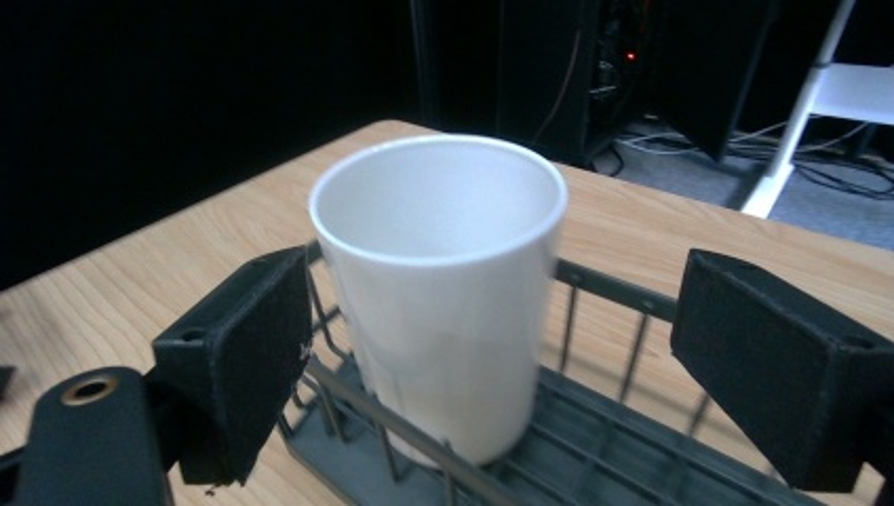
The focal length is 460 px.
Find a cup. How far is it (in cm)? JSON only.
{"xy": [439, 205], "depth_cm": 17.0}
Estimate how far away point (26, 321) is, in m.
0.323
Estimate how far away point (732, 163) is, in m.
1.701
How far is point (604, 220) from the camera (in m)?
0.381
